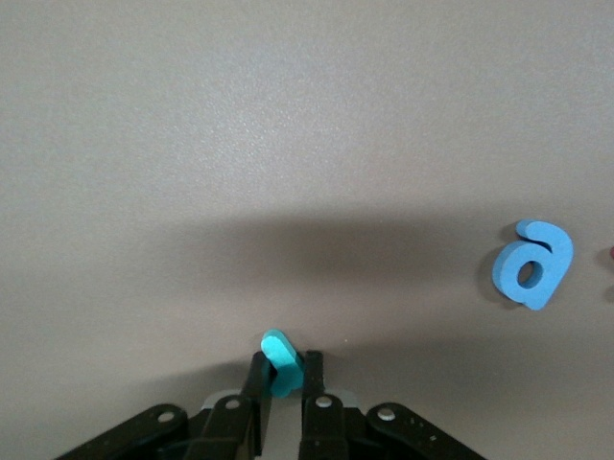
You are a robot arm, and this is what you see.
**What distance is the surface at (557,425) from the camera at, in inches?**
Roughly 6.4 inches.

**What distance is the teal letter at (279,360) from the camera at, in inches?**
Roughly 5.9 inches.

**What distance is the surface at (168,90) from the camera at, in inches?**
Roughly 5.6 inches.

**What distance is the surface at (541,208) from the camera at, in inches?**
Roughly 5.9 inches.

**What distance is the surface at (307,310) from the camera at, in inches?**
Roughly 6.1 inches.

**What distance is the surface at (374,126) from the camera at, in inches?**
Roughly 5.7 inches.

